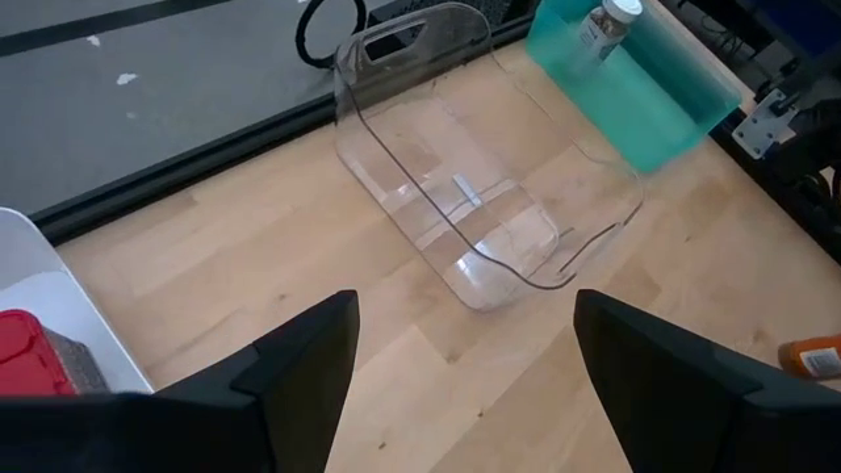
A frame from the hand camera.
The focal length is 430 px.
The white tray at (54, 284) is to the right of the end effector, true? True or false? Answer: false
Give me the depth of the white tray at (54, 284). In cm, please. Digits only. Answer: 29.9
